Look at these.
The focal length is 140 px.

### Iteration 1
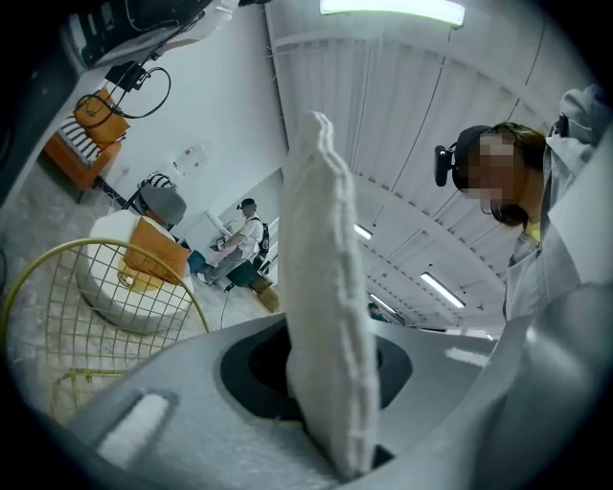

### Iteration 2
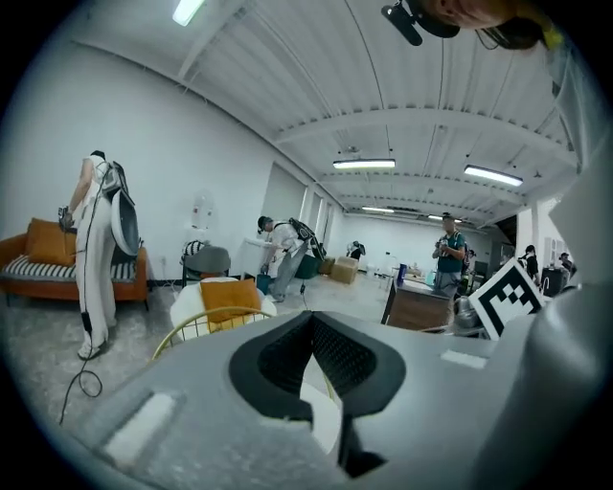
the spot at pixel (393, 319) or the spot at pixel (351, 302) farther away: The spot at pixel (351, 302)
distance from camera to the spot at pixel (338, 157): 2.92 metres
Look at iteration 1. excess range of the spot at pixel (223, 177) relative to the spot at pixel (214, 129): 0.58 metres
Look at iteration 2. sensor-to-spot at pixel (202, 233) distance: 1.72 metres
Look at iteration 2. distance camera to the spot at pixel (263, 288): 2.18 metres
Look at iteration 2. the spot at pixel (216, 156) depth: 1.81 metres
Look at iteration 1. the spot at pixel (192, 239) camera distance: 1.97 metres
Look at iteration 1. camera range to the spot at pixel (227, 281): 2.85 metres
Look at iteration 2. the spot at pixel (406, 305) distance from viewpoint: 1.04 metres
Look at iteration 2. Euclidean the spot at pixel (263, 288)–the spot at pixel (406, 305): 1.92 metres
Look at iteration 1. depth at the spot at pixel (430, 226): 1.74 metres
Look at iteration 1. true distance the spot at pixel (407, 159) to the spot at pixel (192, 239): 3.29 metres
